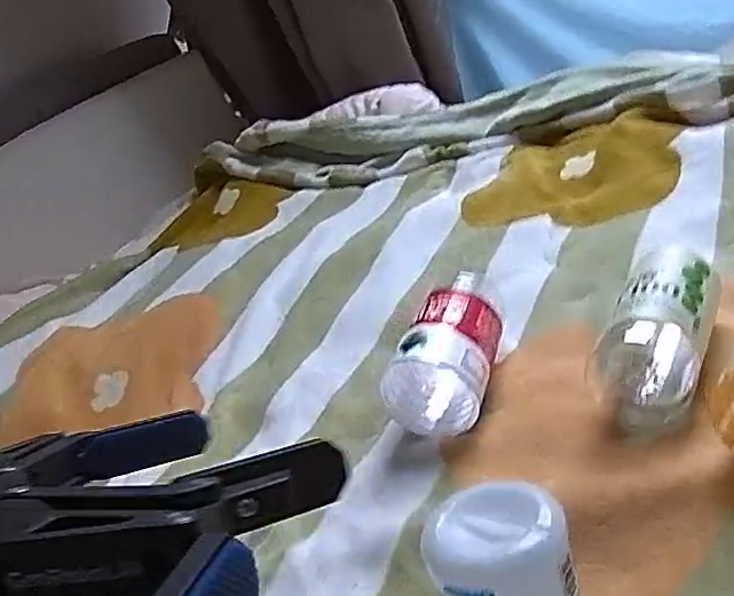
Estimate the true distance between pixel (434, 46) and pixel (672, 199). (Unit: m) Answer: 0.786m.
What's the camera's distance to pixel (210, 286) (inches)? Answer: 31.7in.
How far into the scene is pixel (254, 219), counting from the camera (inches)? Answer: 38.2in.
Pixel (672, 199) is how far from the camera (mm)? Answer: 593mm.
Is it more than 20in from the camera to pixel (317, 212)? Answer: Yes.
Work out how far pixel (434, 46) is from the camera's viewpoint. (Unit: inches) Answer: 49.7in.
